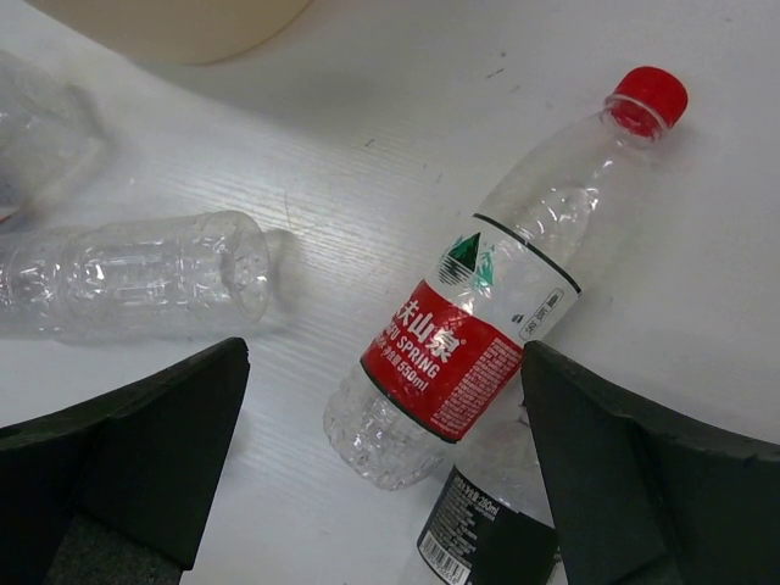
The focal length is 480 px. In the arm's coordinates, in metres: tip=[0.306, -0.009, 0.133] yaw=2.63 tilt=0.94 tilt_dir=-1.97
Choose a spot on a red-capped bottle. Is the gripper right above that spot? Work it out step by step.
Red-capped bottle: at (488, 304)
Going straight down, the gripper lands at: (410, 341)
Gap right in the image: about 0.034 m
Gap up in the image: about 0.015 m
Image right, in the arm's axes = (cos(yaw), sin(yaw)) = (cos(2.63), sin(2.63)) = (-0.872, 0.490)
Image up, in the arm's axes = (-sin(yaw), cos(yaw)) = (-0.490, -0.872)
Move = gap right * image right + gap up * image up = 0.034 * (-0.872, 0.490) + 0.015 * (-0.490, -0.872) = (-0.037, 0.004) m
Goal = tip + move = (0.306, -0.009) + (-0.037, 0.004) = (0.269, -0.005) m
Distance to move = sqrt((-0.037)^2 + 0.004^2) = 0.037 m
Lined up (within 0.02 m)? 0.037 >= 0.02, so no
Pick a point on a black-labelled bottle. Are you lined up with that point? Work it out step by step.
Black-labelled bottle: at (483, 531)
Going straight down, the gripper lands at: (410, 341)
Gap right in the image: about 0.031 m
Gap up in the image: about -0.082 m
Image right, in the arm's axes = (cos(yaw), sin(yaw)) = (cos(2.63), sin(2.63)) = (-0.872, 0.490)
Image up, in the arm's axes = (-sin(yaw), cos(yaw)) = (-0.490, -0.872)
Move = gap right * image right + gap up * image up = 0.031 * (-0.872, 0.490) + (-0.082) * (-0.490, -0.872) = (0.013, 0.087) m
Goal = tip + move = (0.306, -0.009) + (0.013, 0.087) = (0.319, 0.078) m
Distance to move = sqrt(0.013^2 + 0.087^2) = 0.088 m
Lined up (within 0.02 m)? 0.088 >= 0.02, so no
